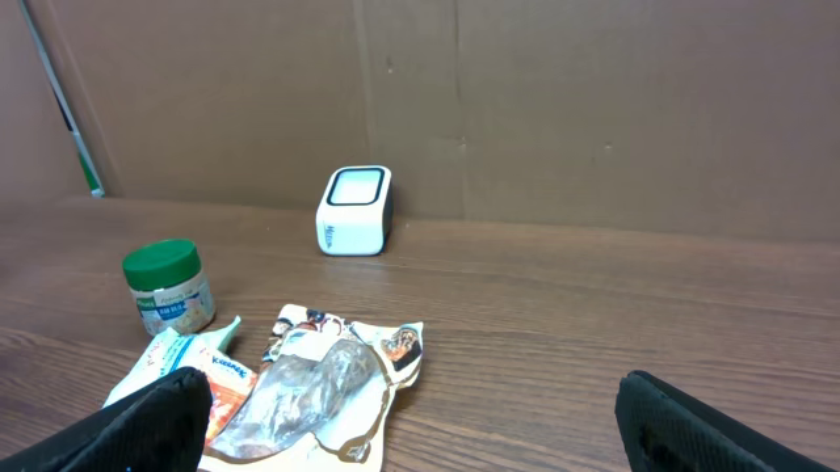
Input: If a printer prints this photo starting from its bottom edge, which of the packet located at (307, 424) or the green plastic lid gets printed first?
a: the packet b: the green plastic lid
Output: a
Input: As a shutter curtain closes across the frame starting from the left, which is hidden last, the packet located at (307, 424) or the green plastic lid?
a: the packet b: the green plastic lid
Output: a
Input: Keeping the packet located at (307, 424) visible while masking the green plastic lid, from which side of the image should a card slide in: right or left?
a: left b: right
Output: a
